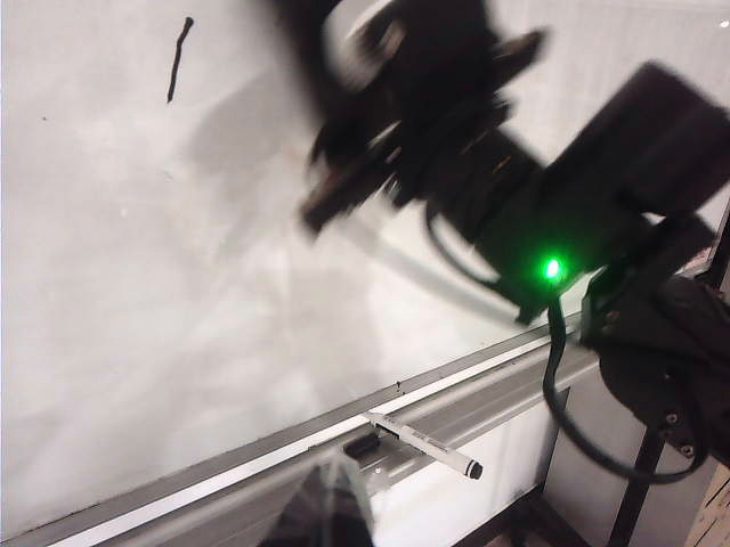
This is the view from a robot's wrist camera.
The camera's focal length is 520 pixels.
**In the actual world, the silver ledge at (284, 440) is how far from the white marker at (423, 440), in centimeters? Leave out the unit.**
12.6

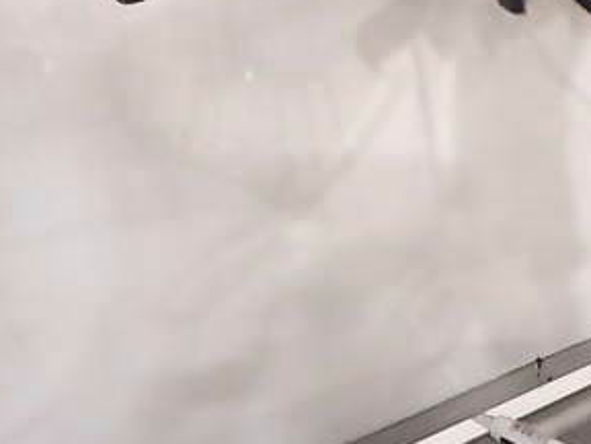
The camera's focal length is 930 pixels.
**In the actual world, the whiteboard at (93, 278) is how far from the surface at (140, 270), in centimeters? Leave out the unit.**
1.8

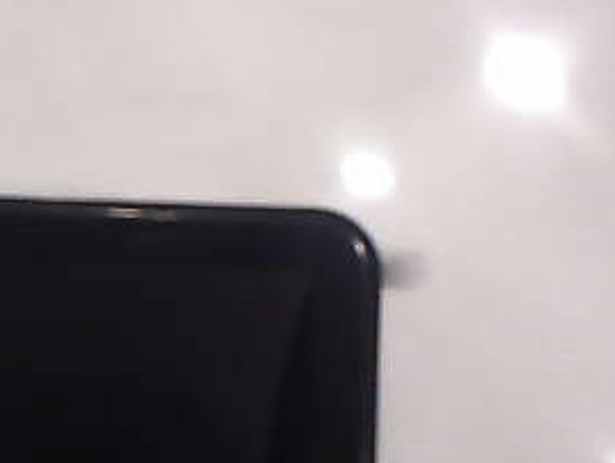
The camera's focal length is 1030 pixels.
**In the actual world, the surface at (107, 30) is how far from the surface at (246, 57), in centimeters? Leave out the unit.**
1.6

